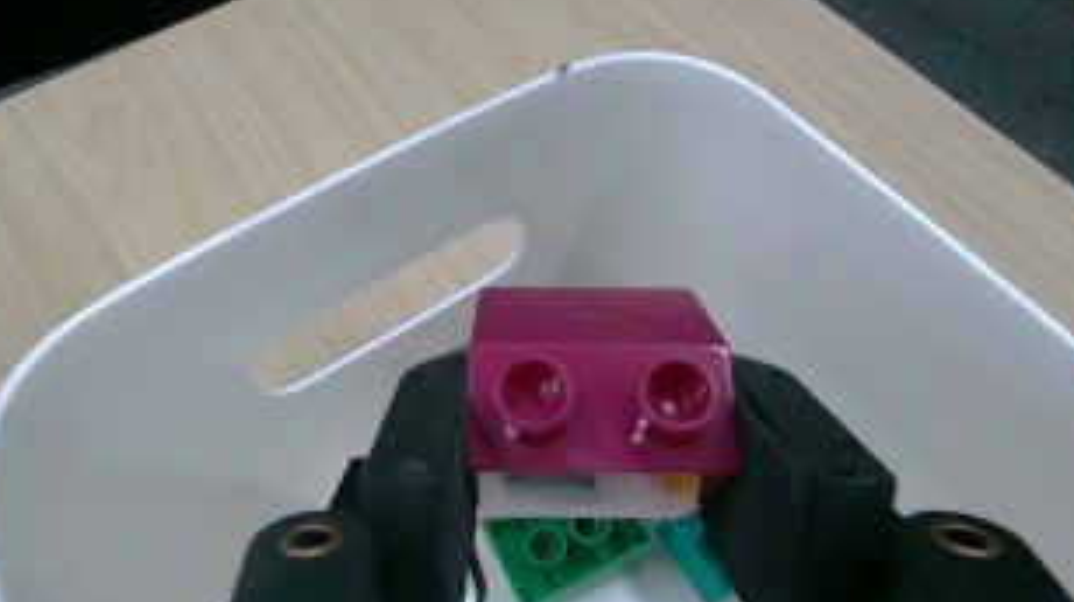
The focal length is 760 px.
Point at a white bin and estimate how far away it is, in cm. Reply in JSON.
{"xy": [907, 313], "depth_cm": 16.9}
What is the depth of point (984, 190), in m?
0.35
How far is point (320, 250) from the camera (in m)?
0.17
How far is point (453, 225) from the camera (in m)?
0.19
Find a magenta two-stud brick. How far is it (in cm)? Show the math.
Position in the image: (606, 379)
Endpoints: (467, 385), (732, 385)
Apparent size = 732 - 467 = 265 px
Real size ≈ 3.2 cm
Distance = focal length · real size / apparent size = 760 · 3.2 / 265 = 9.2 cm
